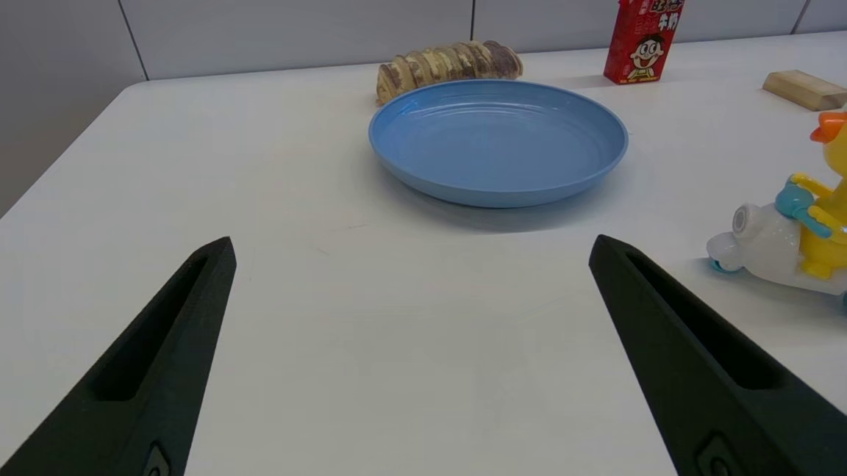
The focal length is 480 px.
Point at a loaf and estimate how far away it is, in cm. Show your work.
Position in the image: (449, 65)
Edge pixels: (377, 82), (516, 54)
Size in the image = √((516 − 377)² + (82 − 54)²) = 142 px
Actual size ≈ 14.8 cm
Depth = focal length × actual size ÷ size in the image = 480 × 14.8 ÷ 142 = 50.0 cm
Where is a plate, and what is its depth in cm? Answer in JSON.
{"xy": [420, 186], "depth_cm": 32.8}
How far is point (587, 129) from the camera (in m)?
0.390
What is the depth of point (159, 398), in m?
0.076
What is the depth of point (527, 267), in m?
0.287
